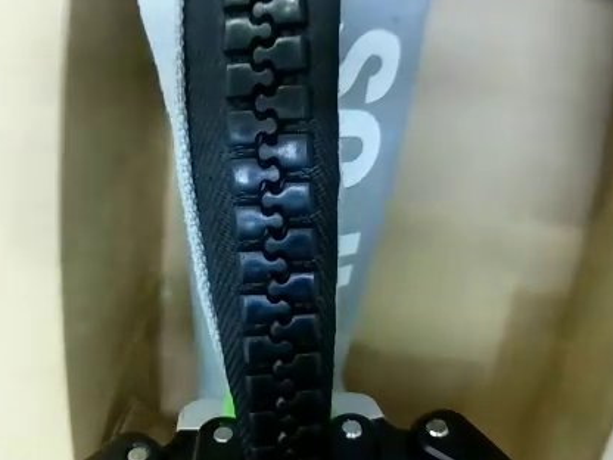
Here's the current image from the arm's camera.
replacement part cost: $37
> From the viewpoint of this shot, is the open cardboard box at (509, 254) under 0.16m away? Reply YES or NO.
NO
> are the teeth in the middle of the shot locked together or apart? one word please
together
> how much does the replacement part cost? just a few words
$37
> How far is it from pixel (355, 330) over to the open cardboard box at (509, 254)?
I'd say 0.073m.
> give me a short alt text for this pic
close-up of a chunky black zipper
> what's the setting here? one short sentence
it looks like the inside of a brown cardboard box.
